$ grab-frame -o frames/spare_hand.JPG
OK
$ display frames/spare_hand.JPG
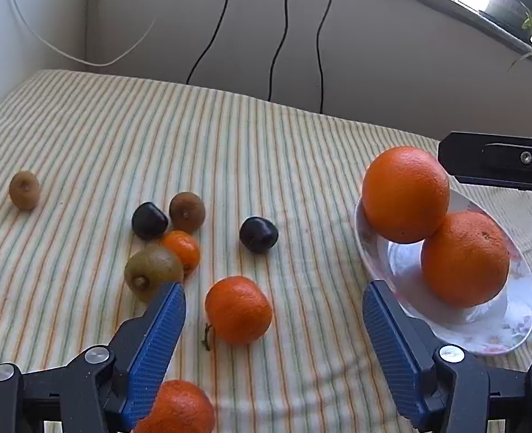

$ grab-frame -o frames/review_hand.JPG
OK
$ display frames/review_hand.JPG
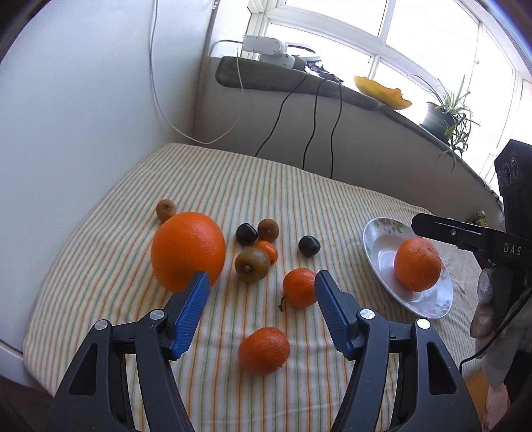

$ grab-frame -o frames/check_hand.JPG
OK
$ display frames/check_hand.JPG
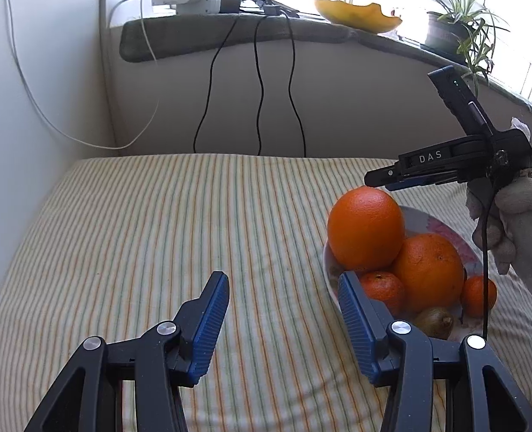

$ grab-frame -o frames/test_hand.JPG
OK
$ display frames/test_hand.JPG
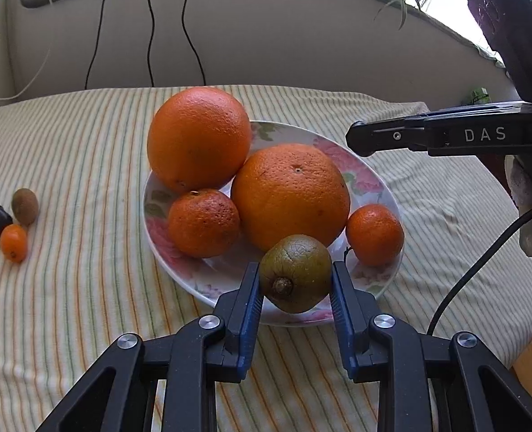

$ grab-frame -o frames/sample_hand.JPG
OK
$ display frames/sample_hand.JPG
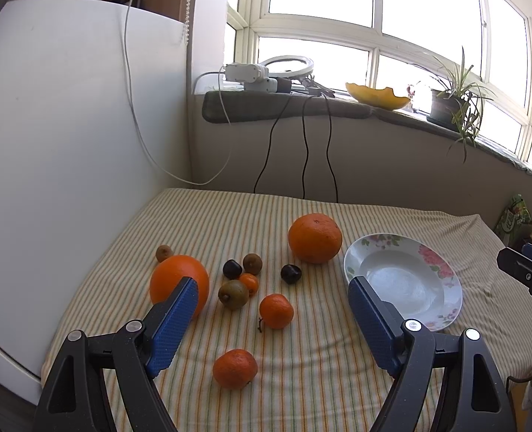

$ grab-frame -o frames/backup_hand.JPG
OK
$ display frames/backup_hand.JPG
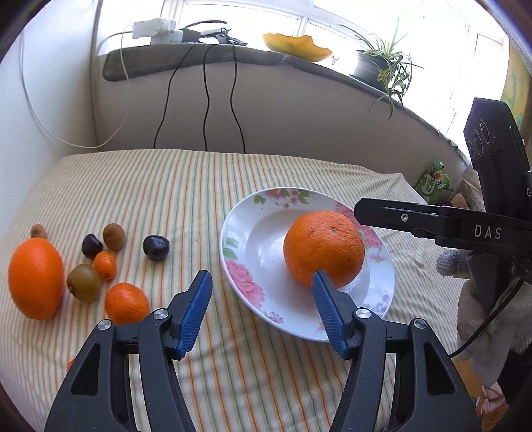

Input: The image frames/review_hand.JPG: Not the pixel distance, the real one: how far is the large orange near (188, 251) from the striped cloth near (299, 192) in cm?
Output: 22.5
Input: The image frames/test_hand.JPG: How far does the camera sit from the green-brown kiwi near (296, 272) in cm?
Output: 10.6
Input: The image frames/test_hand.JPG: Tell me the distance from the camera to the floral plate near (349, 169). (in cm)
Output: 22.2
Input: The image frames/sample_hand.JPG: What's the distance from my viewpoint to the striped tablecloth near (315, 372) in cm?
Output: 17.5
